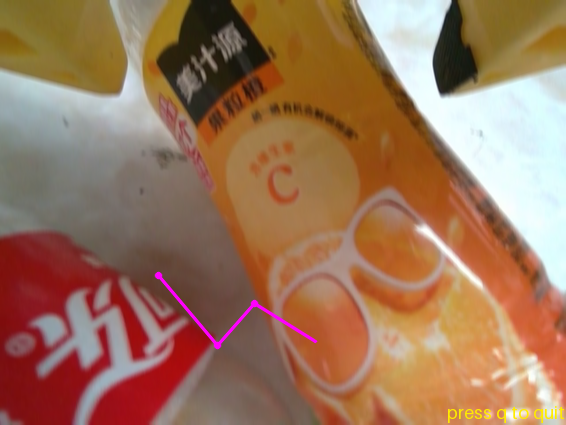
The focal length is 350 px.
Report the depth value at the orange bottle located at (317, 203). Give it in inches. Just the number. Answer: 2.4
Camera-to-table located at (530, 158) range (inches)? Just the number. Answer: 5.2
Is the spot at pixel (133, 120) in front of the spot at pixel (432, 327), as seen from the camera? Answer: No.
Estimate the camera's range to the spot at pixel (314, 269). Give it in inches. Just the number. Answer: 2.3
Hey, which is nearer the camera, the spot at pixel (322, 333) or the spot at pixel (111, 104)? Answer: spot at pixel (322, 333)
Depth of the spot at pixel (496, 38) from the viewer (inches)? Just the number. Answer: 2.7
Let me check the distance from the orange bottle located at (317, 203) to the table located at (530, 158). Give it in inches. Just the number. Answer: 4.6
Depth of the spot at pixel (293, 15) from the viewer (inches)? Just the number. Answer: 2.6
